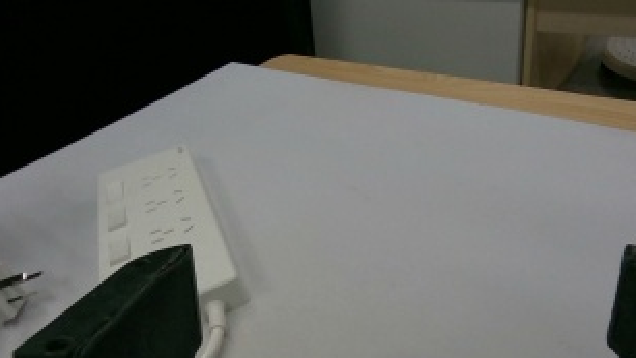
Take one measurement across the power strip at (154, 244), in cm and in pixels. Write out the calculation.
Real size ≈ 8.3 cm
Endpoints: (100, 264), (215, 223)
Size in the image = √((215 − 100)² + (264 − 223)²) = 122 px
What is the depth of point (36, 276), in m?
0.321
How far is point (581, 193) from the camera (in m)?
0.328
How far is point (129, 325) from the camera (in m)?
0.068
